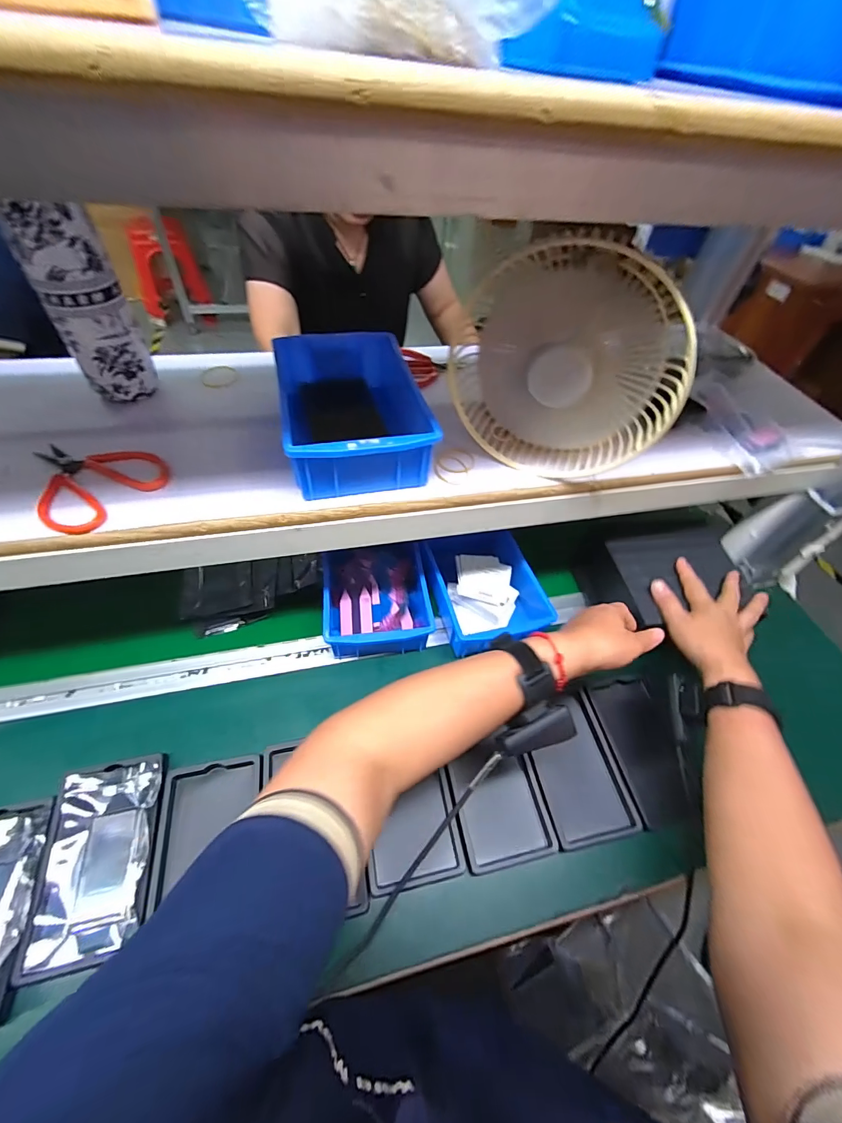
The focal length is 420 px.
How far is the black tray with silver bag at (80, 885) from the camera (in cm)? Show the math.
Opposite edges: (163, 756), (16, 986)
Physical size across the line of sight ≈ 25.4 cm
Size in pixels = sqrt((163 - 16)^2 + (986 - 756)^2) = 273 px
Distance from the camera = focal length * physical size / size in pixels = 420 * 25.4 / 273 = 39.1 cm
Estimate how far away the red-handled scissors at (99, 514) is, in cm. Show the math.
Opposite edges: (38, 458), (170, 468)
Physical size across the line of sight ≈ 11.9 cm
Size in pixels = sqrt((170 - 38)^2 + (468 - 458)^2) = 132 px
Distance from the camera = focal length * physical size / size in pixels = 420 * 11.9 / 132 = 37.9 cm
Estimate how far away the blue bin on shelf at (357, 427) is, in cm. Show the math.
Opposite edges: (281, 429), (442, 430)
Physical size across the line of sight ≈ 16.3 cm
Size in pixels = sqrt((442 - 281)^2 + (430 - 429)^2) = 161 px
Distance from the camera = focal length * physical size / size in pixels = 420 * 16.3 / 161 = 42.5 cm
